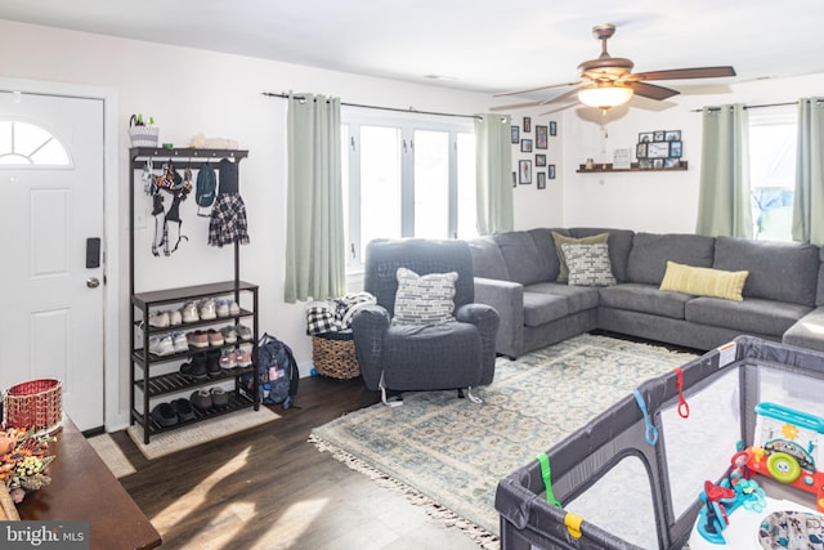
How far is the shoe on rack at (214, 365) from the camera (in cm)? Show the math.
Edge pixels: (213, 350), (214, 376)
Actual span ≈ 15.9 cm
Span in the image = √((214 − 213)² + (376 − 350)²) = 26 px
Focal length ≈ 570 px
Depth = focal length × actual span / span in the image = 570 × 15.9 / 26 = 348.6 cm
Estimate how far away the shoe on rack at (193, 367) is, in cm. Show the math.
Edge pixels: (179, 368), (207, 368)
Actual span ≈ 17.0 cm
Span in the image = 207 − 179 = 28 px
Depth = focal length × actual span / span in the image = 570 × 17.0 / 28 = 346.1 cm
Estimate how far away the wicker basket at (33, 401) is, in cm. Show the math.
Edge pixels: (4, 405), (62, 405)
Actual span ≈ 16.9 cm
Span in the image = 62 − 4 = 58 px
Depth = focal length × actual span / span in the image = 570 × 16.9 / 58 = 166.1 cm
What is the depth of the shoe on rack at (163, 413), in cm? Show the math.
Edge pixels: (151, 415), (177, 415)
Actual span ≈ 15.2 cm
Span in the image = 177 − 151 = 26 px
Depth = focal length × actual span / span in the image = 570 × 15.2 / 26 = 333.2 cm
